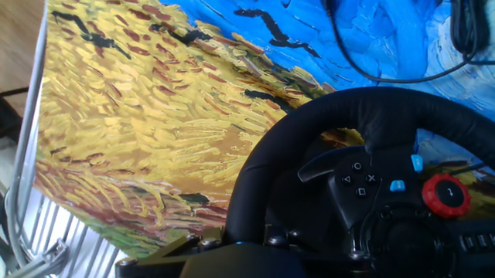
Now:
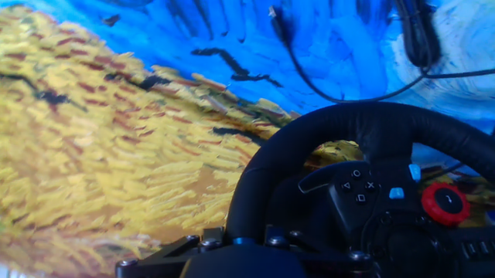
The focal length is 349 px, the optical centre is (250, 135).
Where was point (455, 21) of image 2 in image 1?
out of view
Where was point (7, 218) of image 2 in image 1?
[47, 148]
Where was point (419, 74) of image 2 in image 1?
[462, 60]
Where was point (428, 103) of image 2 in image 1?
[467, 92]
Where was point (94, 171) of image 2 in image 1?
[130, 115]
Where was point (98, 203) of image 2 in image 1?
[129, 146]
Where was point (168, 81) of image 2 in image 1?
[209, 37]
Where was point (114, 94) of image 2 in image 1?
[157, 45]
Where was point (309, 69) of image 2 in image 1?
[349, 41]
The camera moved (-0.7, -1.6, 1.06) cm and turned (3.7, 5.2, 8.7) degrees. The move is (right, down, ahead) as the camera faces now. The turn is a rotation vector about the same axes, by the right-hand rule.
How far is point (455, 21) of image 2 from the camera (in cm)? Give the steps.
In image 1: out of view, so can't triangulate
Estimated depth ≈ 33.4 cm
